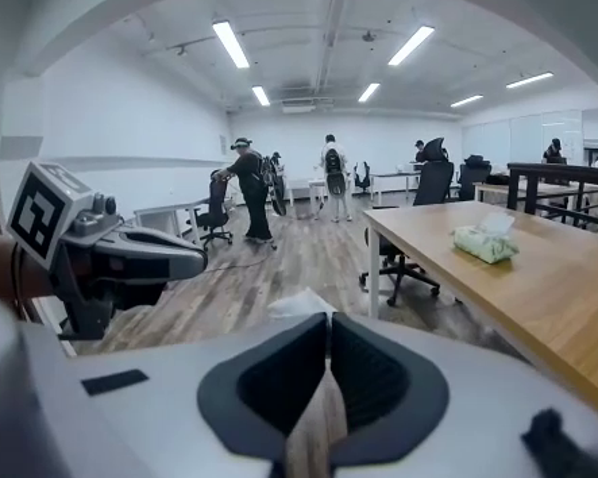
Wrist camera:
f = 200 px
point (224,238) depth: 10.6 ft
d(point (315,77), point (280,85)): 3.2 ft
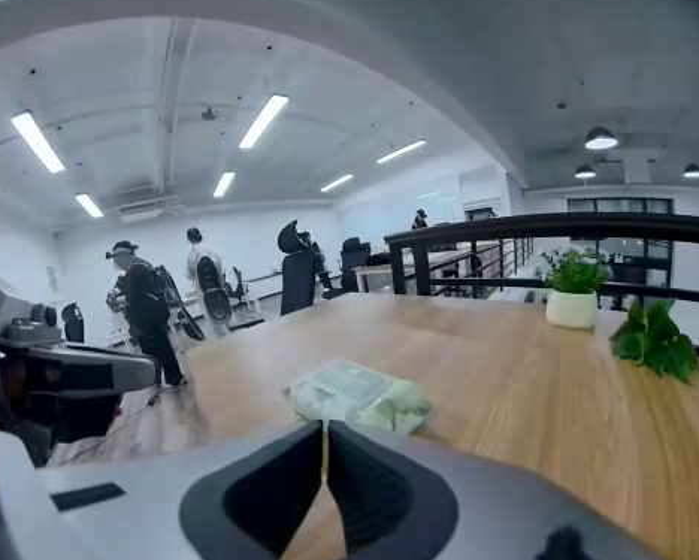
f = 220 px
point (291,153) depth: 15.4 ft
d(point (269,256), point (284,302)): 15.8 ft
